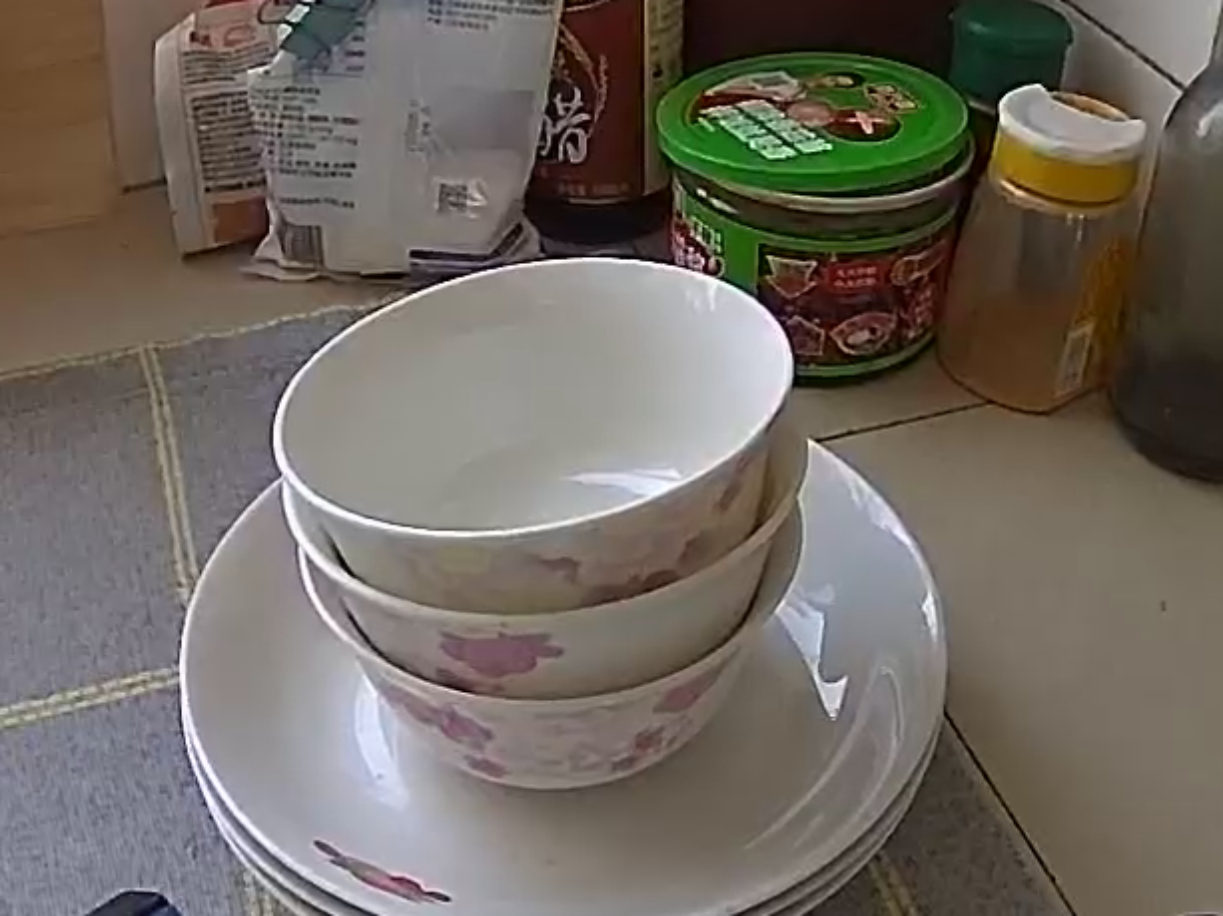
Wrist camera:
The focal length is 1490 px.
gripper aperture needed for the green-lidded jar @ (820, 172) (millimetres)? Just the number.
96
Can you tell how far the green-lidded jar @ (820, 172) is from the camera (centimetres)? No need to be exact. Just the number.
44
